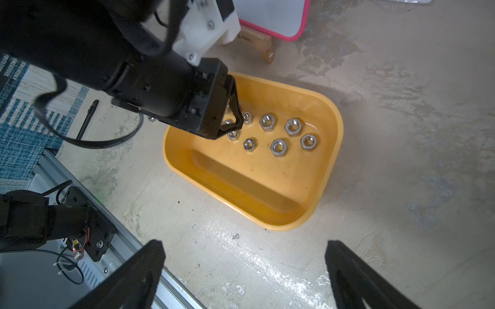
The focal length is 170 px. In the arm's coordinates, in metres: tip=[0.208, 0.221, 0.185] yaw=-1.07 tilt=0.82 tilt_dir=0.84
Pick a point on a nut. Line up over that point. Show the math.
Nut: pixel (279, 142)
Where the gripper would land: (278, 231)
Gap right in the image: about 0.000 m
Gap up in the image: about 0.116 m
Image right, in the arm's axes = (cos(yaw), sin(yaw)) = (cos(-1.07), sin(-1.07)) = (0.480, -0.877)
Image up, in the arm's axes = (-sin(yaw), cos(yaw)) = (0.877, 0.480)
Move = gap right * image right + gap up * image up = 0.000 * (0.480, -0.877) + 0.116 * (0.877, 0.480) = (0.102, 0.056) m
Target = tip + move = (0.208, 0.221) + (0.102, 0.056) = (0.310, 0.277) m
Length of the move = sqrt(0.102^2 + 0.056^2) = 0.116 m
Lined up before the move (within 0.02 m)? 0.116 >= 0.02, so no
